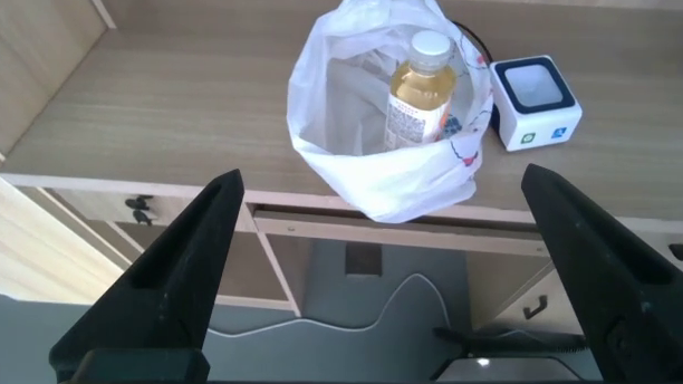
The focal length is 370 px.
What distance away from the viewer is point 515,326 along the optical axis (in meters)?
0.836

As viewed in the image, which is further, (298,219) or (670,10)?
(670,10)

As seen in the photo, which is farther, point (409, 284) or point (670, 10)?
point (409, 284)

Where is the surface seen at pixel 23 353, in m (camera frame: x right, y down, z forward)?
(-0.854, 0.433, 0.997)

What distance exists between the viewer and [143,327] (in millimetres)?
73

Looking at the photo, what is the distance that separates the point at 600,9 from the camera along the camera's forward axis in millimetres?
659

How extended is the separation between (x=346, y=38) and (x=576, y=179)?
0.350 metres

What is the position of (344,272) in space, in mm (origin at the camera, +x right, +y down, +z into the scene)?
(5, 236, 1077)

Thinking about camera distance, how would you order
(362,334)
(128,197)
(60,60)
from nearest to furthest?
(128,197) → (60,60) → (362,334)

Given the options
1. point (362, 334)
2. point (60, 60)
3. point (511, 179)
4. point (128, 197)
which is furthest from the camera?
point (362, 334)

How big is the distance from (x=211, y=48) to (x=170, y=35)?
86 millimetres

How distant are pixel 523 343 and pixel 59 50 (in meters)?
1.150

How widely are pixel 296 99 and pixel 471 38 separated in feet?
1.204

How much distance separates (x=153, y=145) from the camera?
1.579ft

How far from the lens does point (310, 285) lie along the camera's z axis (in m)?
1.059

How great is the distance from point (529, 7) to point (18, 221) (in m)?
0.934

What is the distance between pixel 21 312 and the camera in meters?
1.061

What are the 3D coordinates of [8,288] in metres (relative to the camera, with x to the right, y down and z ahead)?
(-0.844, 0.244, 0.940)

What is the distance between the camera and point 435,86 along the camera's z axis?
34.2cm

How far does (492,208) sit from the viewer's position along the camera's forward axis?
16.68 inches

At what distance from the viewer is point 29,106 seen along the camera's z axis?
503 millimetres

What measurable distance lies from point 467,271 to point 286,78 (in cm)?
78.7

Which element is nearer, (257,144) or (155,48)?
(257,144)
